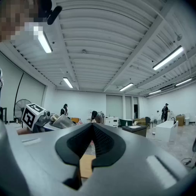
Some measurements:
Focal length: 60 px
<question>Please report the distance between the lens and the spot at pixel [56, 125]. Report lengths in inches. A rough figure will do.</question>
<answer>7</answer>
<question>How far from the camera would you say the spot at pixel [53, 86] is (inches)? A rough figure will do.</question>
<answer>145</answer>
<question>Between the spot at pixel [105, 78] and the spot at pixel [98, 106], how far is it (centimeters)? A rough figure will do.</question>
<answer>229</answer>
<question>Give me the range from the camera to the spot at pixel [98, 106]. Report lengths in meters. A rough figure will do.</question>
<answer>4.49</answer>
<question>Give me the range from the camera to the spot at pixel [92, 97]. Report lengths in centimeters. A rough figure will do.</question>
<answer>455</answer>
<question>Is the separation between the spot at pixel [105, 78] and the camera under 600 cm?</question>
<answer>Yes.</answer>
